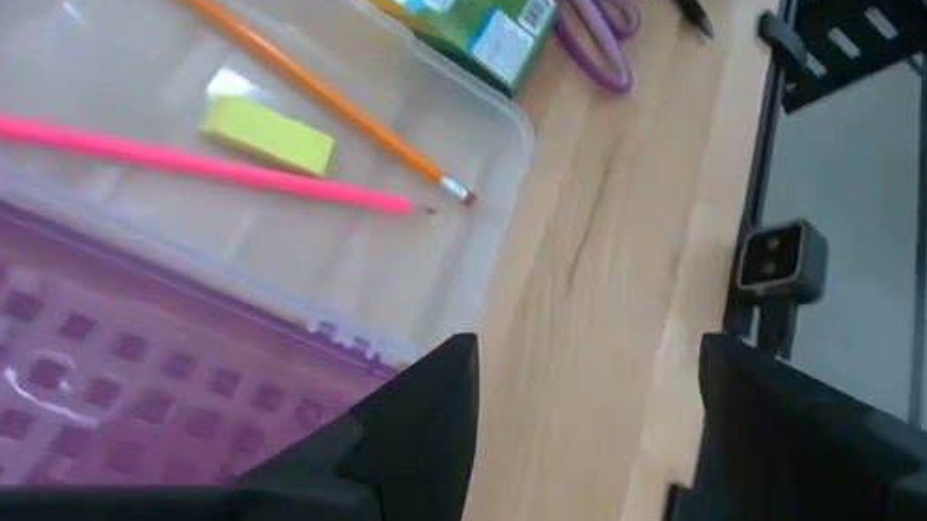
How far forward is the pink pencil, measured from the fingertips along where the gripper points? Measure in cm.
11.3 centimetres
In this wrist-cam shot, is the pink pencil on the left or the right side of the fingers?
Left
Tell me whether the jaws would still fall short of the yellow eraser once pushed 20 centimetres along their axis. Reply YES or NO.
NO
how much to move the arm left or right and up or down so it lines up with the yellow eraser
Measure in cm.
Left 12.8 centimetres / up 2.2 centimetres
